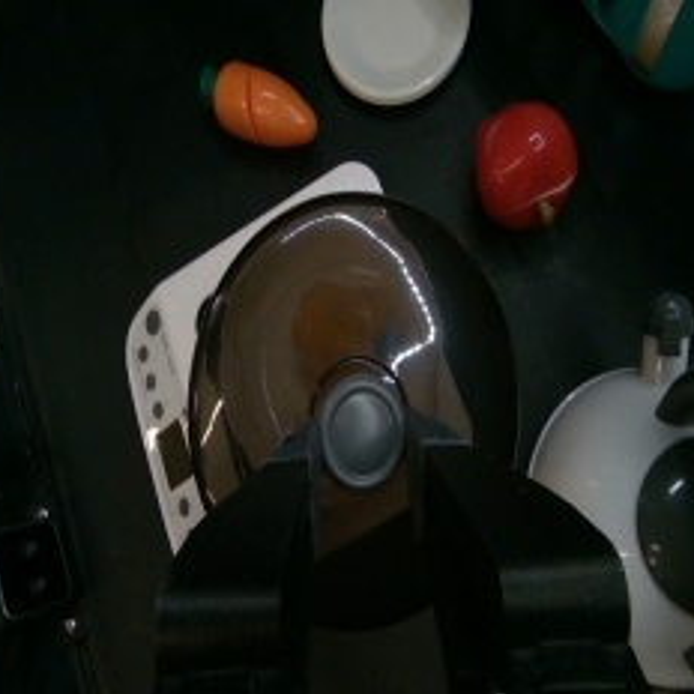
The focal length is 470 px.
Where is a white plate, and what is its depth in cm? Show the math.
Pixel: (408, 37)
Endpoints: (327, 53), (459, 53)
Apparent size = 459 - 327 = 132 px
True size ≈ 9.0 cm
Distance = focal length × true size / apparent size = 470 × 9.0 / 132 = 32.0 cm
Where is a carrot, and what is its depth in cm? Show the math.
Pixel: (261, 109)
Endpoints: (201, 79), (316, 136)
Apparent size = √((316 - 201)² + (136 - 79)²) = 128 px
True size ≈ 9.0 cm
Distance = focal length × true size / apparent size = 470 × 9.0 / 128 = 33.0 cm
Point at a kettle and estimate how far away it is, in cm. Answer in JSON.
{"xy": [659, 450], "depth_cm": 20.6}
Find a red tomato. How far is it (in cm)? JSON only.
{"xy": [524, 160], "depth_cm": 26.1}
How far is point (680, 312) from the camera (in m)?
0.21
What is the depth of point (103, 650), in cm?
29.1
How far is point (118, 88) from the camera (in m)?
0.36
